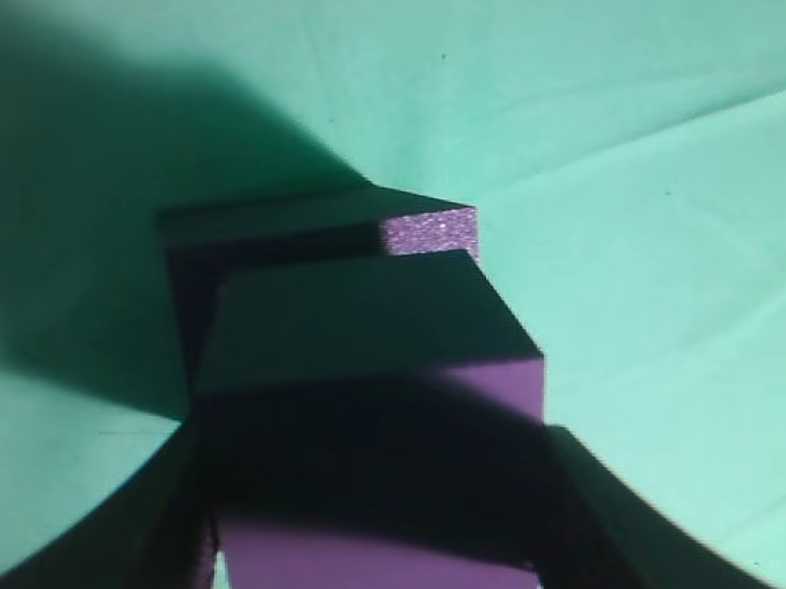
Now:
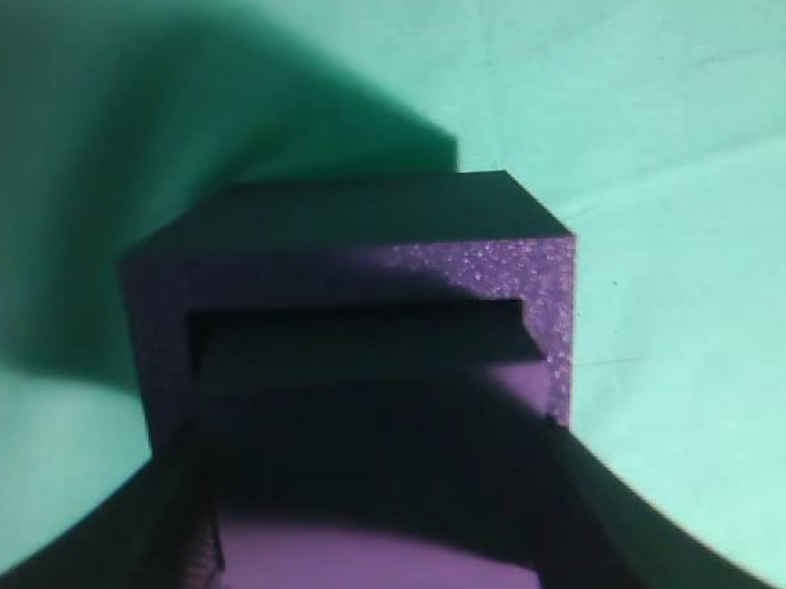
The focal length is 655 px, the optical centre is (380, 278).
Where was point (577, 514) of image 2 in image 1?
on the gripper
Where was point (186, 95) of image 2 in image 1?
[60, 154]
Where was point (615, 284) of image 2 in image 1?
hidden
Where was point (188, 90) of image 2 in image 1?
[61, 149]
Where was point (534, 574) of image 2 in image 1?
moved
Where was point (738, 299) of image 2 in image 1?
[555, 296]
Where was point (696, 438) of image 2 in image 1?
hidden
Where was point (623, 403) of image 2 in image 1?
hidden
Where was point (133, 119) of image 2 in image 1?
[10, 178]
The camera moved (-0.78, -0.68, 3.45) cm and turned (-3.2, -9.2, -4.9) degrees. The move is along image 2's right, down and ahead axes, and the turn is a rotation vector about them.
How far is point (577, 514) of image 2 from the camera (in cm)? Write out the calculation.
In image 1: it moves with the camera, so can't triangulate
Depth by eye: about 9.4 cm
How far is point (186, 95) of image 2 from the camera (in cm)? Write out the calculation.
In image 1: (60, 154)
Lens distortion: small
Without the rotation = (60, 154) rotated by (3.2, 9.2, 4.9) degrees = (191, 103)
Shift in y = 103 - 95 = 8 px, too small to triangulate
Depth by eye: about 19.3 cm
